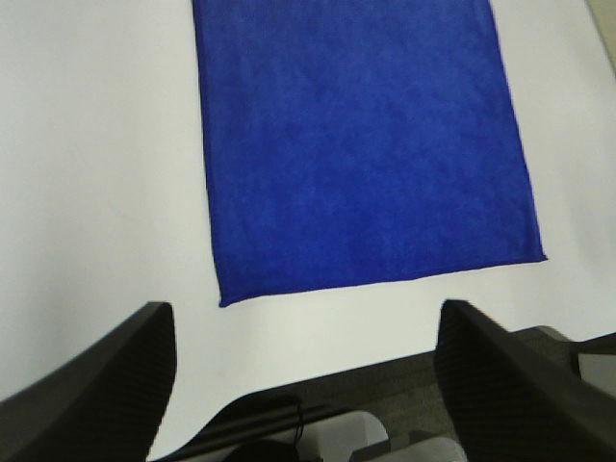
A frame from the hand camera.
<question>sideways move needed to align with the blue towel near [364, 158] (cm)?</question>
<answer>right 5.2 cm</answer>
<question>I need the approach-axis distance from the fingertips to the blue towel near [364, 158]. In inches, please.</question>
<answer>11.0 in</answer>
